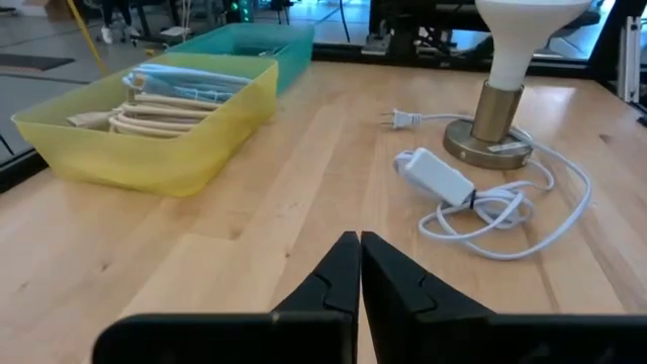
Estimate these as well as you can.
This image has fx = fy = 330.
Query: So how far away from us is pixel column 17, row 326 in this picture, in mm? A rough figure will do.
Result: 209 mm.
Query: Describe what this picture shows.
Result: A black gripper points over a wooden table holding a lamp with a brass-coloured base and a white cord, next to a yellow bin of bundled items and a teal bin behind it.
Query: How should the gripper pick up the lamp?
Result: Gently, by its metal base
Query: The two-pin plug located at column 401, row 119 is how far from the camera, in mm? A rough figure will do.
Result: 442 mm.
